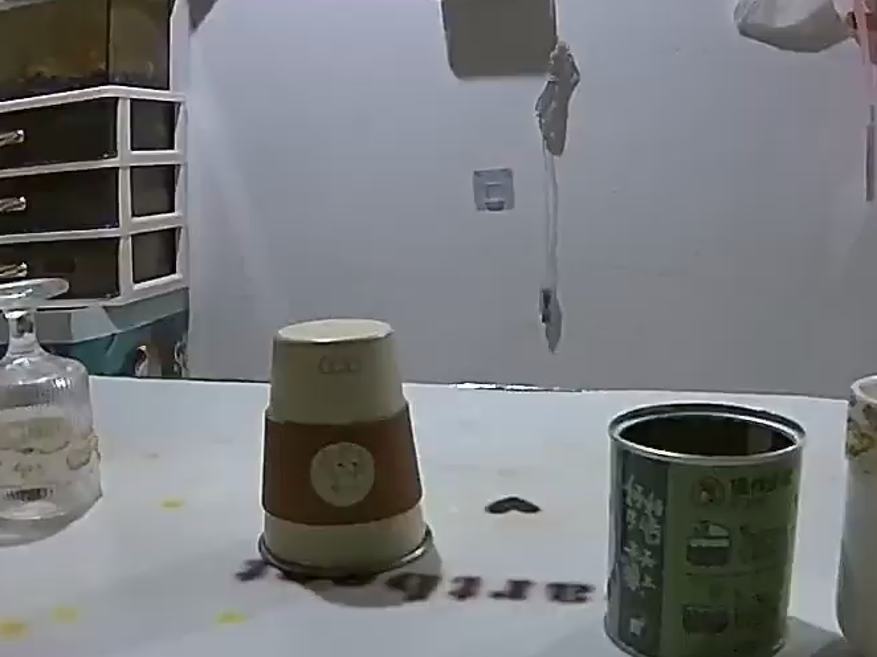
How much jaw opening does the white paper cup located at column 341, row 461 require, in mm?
approx. 67 millimeters
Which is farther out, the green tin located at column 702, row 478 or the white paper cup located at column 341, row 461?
the white paper cup
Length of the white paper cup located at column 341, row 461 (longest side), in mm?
approx. 112 millimeters
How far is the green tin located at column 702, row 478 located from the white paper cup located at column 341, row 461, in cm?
approx. 16.7 centimeters
